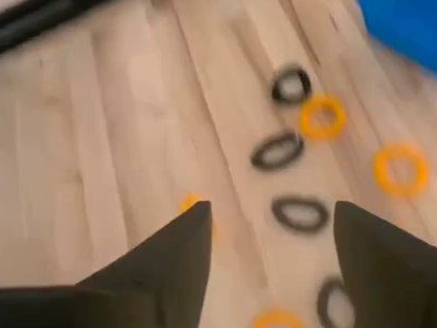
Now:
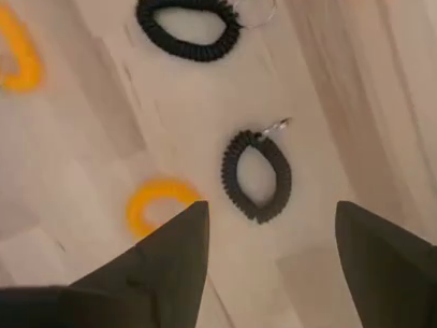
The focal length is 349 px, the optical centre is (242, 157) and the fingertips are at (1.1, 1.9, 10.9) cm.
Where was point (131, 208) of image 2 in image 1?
out of view
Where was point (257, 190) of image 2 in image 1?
[342, 322]
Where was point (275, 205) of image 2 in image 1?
out of view
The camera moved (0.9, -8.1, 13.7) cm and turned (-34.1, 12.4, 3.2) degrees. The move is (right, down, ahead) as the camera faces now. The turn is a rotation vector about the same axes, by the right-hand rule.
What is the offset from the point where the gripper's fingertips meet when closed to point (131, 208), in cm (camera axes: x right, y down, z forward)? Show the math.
Same point in image 1: out of view, so can't triangulate
Estimated depth ≈ 23.1 cm
Right of the camera = (x − centre x) × depth / focal length = (131 − 242) × 23.1 / 349 = -7.3 cm
Down from the camera = (y − centre y) × depth / focal length = (208 − 157) × 23.1 / 349 = 3.4 cm
From the fingertips = (right, down, depth) − fingertips = (-7.3, 3.4, 23.1) − (1.1, 1.9, 10.9) = (-8.4, 1.5, 12.2) cm
Between the fingers? no
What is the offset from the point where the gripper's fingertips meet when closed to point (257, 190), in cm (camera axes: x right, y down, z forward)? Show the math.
Same point in image 1: (342, 322)
Lens distortion: small
Without the rotation = (342, 322) rotated by (34.1, -12.4, -3.2) degrees = (260, 98)
Parallax in y = 98 − 190 = -92 px
Pixels from centre = 98 − 157 = -59 px
Depth = (focal length × move down − pixels from centre × move ahead) / parallax = (349 × (-8.1) − (-59) × 13.7) / (-92) = (-2826.9 − (-808.3)) / (-92) = -2018.6 / (-92) = 21.9 cm
Right of the camera = (x − centre x) × depth / focal length = (257 − 242) × 21.9 / 349 = 0.9 cm
Down from the camera = (y − centre y) × depth / focal length = (190 − 157) × 21.9 / 349 = 2.1 cm
From the fingertips = (right, down, depth) − fingertips = (0.9, 2.1, 21.9) − (1.1, 1.9, 10.9) = (-0.2, 0.2, 11.0) cm
Between the fingers? no
